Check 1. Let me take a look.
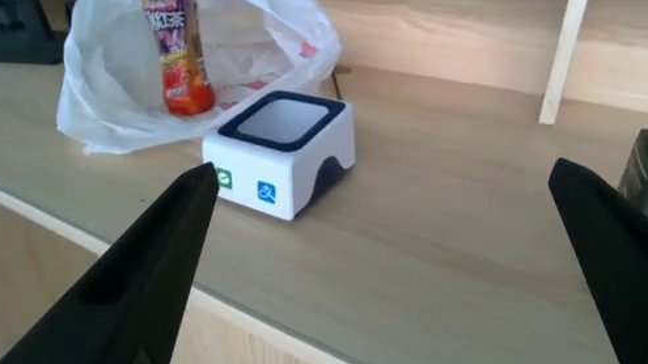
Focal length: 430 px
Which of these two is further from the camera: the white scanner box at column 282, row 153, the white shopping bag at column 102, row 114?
the white shopping bag

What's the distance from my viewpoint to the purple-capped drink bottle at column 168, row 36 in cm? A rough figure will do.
53 cm

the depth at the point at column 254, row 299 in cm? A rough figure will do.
31 cm

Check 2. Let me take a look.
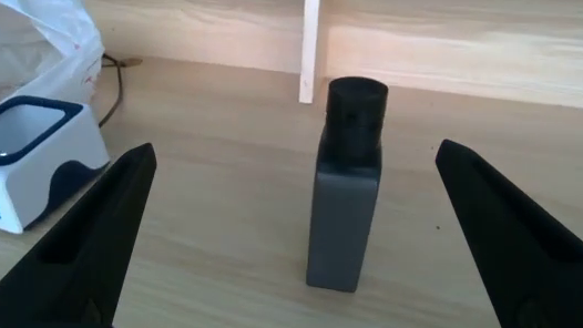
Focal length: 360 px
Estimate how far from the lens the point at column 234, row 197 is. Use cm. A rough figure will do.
33 cm

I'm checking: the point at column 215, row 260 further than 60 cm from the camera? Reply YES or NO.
NO

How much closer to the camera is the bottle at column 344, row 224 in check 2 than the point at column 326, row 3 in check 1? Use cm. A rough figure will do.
51 cm

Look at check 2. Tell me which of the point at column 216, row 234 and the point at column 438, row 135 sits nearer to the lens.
the point at column 216, row 234

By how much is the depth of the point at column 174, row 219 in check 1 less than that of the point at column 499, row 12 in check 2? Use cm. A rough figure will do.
35 cm

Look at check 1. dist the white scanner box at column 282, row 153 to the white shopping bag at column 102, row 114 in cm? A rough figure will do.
28 cm

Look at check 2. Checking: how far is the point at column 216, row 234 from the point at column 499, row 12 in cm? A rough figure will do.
42 cm

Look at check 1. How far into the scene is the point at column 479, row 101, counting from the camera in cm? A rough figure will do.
57 cm

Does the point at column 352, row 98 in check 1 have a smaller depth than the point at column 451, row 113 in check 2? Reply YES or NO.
NO

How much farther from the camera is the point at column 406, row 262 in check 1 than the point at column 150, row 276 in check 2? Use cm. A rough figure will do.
6 cm

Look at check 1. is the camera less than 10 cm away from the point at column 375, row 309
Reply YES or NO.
NO

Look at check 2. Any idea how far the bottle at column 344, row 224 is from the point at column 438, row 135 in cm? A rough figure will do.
27 cm

